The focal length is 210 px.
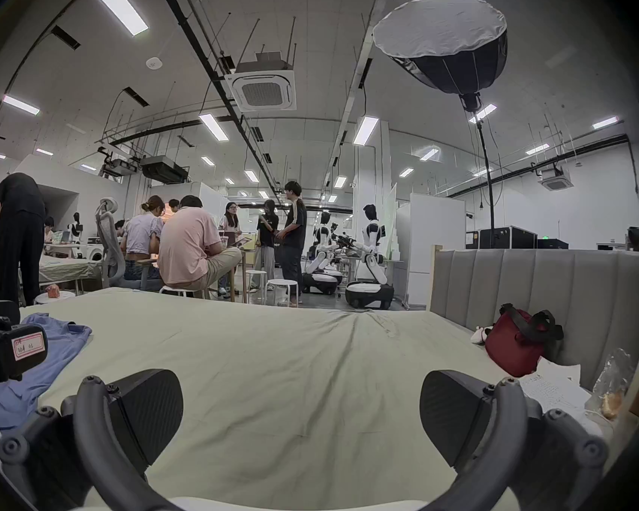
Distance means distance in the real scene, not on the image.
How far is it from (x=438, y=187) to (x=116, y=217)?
36.170 feet

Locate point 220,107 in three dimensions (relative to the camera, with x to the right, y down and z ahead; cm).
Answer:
(-225.6, -355.6, 392.0)

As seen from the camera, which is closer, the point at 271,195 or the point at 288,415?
the point at 288,415

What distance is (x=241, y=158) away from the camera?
6.739 metres

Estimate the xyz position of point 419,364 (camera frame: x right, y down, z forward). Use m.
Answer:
(0.278, 0.291, 0.491)

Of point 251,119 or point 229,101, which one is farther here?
point 251,119

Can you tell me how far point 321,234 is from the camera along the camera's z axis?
384.5 cm

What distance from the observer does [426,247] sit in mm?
2983

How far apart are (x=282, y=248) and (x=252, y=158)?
5487 mm

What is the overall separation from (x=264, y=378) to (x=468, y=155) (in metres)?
9.001

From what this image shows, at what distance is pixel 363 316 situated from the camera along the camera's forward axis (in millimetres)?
962

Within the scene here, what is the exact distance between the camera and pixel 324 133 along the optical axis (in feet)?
20.036

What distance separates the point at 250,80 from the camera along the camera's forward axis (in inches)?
91.64

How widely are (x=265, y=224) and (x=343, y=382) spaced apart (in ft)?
11.754

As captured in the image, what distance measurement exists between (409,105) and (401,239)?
4114 mm

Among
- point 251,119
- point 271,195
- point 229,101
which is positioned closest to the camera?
point 229,101

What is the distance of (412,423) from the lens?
273 mm

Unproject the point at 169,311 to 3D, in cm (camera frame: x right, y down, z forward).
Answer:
(-62.5, 23.0, 72.4)

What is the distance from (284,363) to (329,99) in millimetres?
6054

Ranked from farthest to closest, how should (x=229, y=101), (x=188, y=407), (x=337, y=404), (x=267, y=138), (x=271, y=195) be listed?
(x=271, y=195) → (x=267, y=138) → (x=229, y=101) → (x=337, y=404) → (x=188, y=407)

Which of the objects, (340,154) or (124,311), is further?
(340,154)

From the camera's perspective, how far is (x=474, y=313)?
0.732m

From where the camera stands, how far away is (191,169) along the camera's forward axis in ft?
21.240
